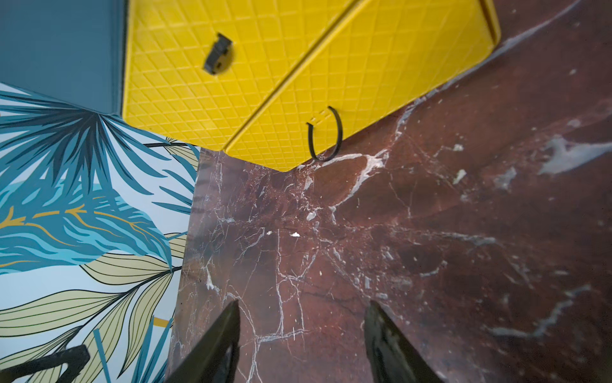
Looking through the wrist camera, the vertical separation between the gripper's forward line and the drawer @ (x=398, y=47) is 9.9 cm up.
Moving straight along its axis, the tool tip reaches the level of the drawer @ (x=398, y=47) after 6.0 cm.
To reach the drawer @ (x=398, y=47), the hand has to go right.
